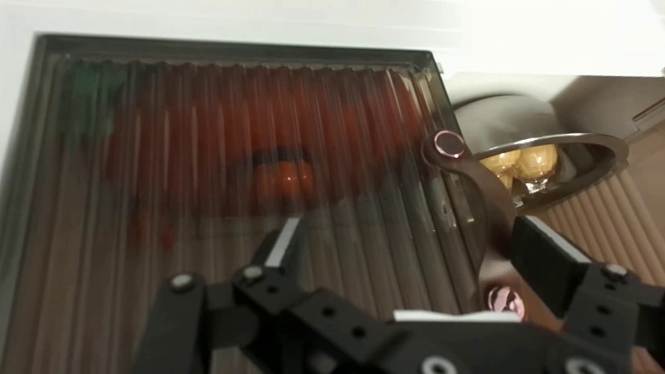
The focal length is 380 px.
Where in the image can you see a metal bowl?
(597, 143)

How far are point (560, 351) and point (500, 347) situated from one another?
1.5cm

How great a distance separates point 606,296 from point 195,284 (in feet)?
0.35

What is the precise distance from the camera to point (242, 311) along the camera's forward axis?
110 mm

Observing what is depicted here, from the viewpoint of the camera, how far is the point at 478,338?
9.0cm

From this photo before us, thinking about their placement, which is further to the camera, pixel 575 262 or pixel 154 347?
pixel 575 262

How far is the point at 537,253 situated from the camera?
0.462 ft

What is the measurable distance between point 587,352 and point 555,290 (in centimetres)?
6.2

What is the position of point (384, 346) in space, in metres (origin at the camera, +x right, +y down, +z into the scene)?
(0.010, 0.033, 0.079)

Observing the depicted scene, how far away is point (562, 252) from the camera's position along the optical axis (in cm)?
12.8

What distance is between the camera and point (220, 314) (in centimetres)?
9.7

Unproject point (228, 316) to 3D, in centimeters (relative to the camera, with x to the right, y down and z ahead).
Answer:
(-3.0, 3.6, 10.8)

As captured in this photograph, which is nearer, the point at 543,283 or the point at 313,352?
the point at 313,352

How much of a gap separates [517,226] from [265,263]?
104 mm

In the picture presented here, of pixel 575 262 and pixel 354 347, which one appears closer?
pixel 354 347

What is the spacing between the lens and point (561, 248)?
0.13 meters

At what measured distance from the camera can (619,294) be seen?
103mm

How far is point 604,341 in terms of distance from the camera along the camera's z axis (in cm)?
8.2
